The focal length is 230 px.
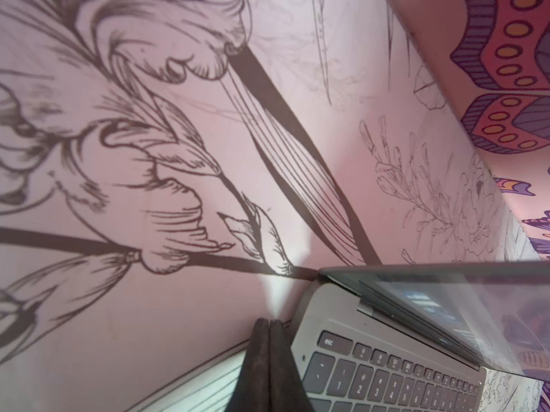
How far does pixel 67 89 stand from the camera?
5.5 centimetres

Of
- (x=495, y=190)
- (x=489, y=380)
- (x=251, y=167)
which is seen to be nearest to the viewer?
(x=251, y=167)

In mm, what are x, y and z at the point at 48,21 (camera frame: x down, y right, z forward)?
(-40, -53, 52)

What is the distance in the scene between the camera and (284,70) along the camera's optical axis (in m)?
0.088

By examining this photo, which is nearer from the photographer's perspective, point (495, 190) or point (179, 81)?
point (179, 81)

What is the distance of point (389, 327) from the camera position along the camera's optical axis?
13.2cm

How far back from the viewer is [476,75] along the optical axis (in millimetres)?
170

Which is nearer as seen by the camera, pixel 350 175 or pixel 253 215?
pixel 253 215

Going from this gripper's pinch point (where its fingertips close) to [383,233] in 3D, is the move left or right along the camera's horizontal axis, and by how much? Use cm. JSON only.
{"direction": "right", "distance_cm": 6.5}

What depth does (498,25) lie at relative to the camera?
13.9cm

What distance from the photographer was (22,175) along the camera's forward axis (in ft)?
0.172

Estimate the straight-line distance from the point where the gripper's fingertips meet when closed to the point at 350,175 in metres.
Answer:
0.077

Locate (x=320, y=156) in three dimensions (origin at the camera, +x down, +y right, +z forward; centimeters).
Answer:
(-2.1, 2.0, 10.3)

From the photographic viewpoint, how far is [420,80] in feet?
0.463

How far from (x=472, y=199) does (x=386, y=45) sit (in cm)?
16.5

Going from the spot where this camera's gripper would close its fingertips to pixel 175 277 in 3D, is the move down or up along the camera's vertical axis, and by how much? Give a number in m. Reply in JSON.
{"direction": "up", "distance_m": 0.027}

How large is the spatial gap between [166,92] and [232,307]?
72mm

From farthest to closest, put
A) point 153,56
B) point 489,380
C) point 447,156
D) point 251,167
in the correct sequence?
point 489,380
point 447,156
point 251,167
point 153,56

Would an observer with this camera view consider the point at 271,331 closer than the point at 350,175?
Yes

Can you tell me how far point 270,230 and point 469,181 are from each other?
20.2cm

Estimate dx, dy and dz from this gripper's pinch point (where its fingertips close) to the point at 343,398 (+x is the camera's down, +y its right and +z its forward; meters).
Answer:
(0.039, 0.035, 0.018)

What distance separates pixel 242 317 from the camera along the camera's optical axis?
0.090 metres

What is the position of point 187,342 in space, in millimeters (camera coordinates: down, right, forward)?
(43, -30, 79)

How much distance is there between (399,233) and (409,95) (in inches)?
3.05

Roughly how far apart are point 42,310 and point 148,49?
2.76 inches

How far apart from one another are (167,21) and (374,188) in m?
0.113

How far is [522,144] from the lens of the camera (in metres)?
0.217
